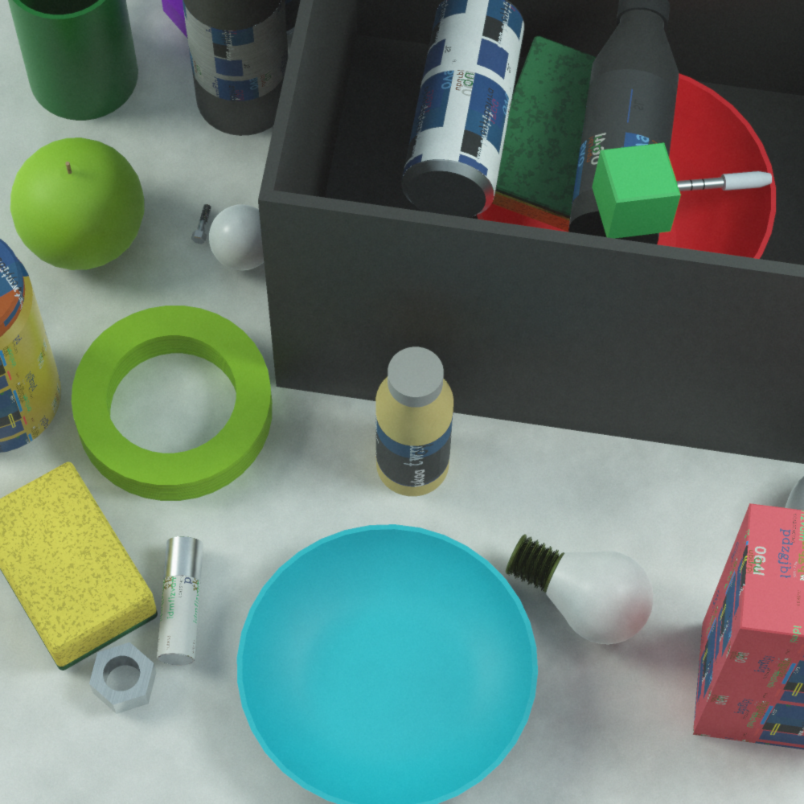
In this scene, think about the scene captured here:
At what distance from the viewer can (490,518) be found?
4.225 ft

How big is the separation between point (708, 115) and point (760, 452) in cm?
21.1

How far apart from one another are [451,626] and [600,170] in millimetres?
270

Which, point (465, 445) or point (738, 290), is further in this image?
point (465, 445)

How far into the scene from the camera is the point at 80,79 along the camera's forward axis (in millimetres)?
1359

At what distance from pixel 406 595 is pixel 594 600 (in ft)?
0.368

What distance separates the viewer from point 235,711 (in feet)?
4.060

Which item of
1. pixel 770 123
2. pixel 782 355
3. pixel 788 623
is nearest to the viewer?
pixel 788 623

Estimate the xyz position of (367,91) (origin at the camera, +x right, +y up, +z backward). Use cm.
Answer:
(-2.2, 19.7, -140.8)

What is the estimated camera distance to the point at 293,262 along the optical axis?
1.178m

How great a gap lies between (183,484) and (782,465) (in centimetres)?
35.0

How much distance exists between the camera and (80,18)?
1.304 metres

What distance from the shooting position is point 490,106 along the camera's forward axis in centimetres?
125.9

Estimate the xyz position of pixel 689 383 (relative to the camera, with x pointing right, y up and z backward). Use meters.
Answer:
(0.160, 0.010, -1.234)

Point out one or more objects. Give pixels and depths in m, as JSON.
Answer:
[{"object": "nut", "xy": [116, 660], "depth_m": 1.238}, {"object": "plug", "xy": [728, 182], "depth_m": 1.303}]

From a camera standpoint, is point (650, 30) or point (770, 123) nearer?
point (650, 30)

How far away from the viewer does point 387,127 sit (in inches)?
54.98

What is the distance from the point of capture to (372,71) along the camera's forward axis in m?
1.414
